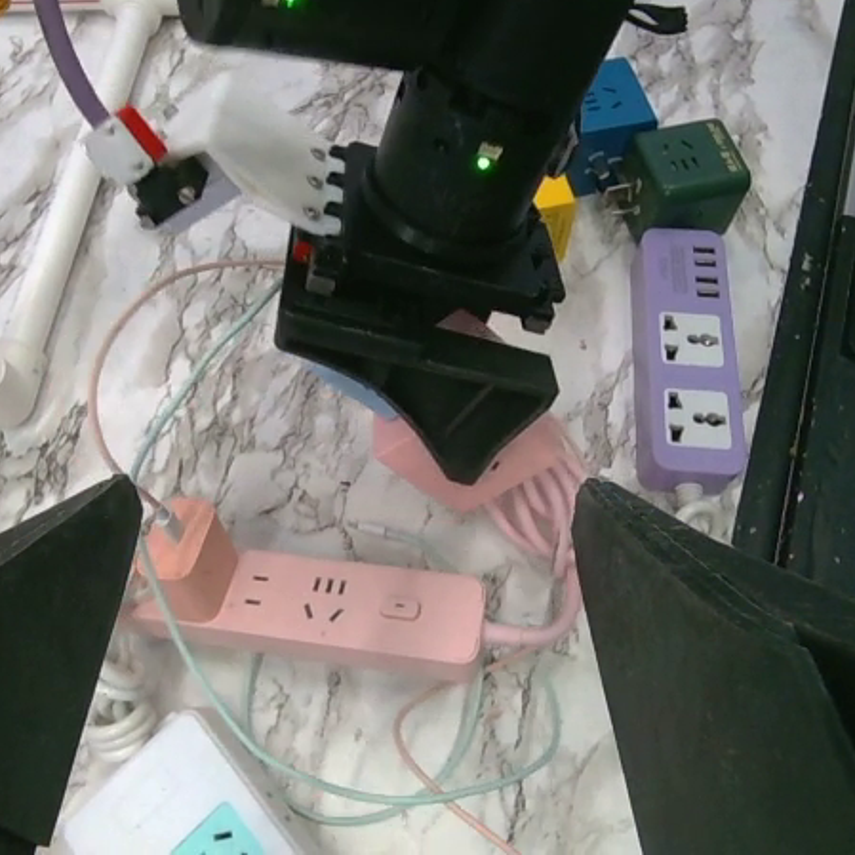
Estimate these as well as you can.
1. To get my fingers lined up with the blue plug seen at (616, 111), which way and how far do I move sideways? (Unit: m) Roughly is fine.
Right 0.15 metres.
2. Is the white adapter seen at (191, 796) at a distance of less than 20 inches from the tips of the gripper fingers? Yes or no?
Yes.
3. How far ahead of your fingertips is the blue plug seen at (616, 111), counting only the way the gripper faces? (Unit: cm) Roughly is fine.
About 35 centimetres.
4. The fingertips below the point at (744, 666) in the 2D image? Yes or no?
No.
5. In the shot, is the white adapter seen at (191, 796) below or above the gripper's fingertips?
Below.
